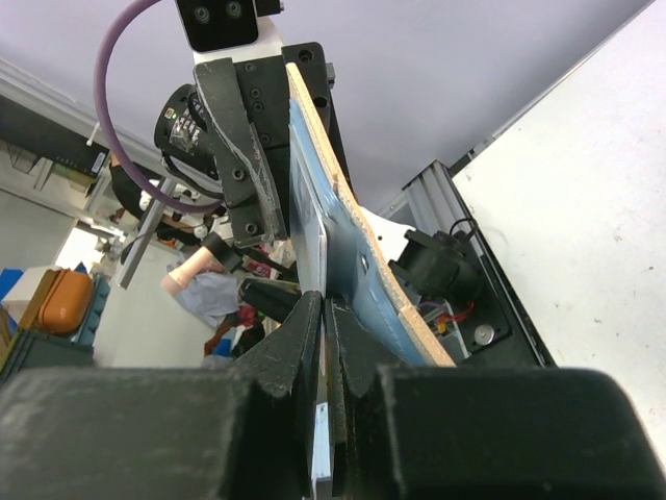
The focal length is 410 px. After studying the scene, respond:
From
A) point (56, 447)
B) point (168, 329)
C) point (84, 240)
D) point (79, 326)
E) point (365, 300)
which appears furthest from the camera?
point (84, 240)

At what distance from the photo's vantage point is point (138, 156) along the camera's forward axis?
26.79 inches

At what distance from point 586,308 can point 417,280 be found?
0.199m

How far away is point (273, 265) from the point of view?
99.6 centimetres

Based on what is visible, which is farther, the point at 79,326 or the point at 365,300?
the point at 79,326

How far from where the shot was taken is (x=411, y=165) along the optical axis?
80.8 cm

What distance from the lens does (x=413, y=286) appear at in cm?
54.0

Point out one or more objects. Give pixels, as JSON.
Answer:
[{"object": "thin white credit card", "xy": [313, 250]}]

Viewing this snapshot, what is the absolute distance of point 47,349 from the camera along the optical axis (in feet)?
6.490

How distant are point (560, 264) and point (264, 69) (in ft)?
1.534

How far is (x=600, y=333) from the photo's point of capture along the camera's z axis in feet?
1.507

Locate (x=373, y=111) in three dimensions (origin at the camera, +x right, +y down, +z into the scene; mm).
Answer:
(73, -237, 711)

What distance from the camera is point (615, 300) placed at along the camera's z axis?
0.462m

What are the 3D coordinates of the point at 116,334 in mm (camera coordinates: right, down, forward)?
(-1249, 502, 2366)

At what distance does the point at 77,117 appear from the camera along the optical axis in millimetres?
627

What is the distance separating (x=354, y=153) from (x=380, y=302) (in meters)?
0.688

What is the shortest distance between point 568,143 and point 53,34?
743mm

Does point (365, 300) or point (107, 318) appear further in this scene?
point (107, 318)
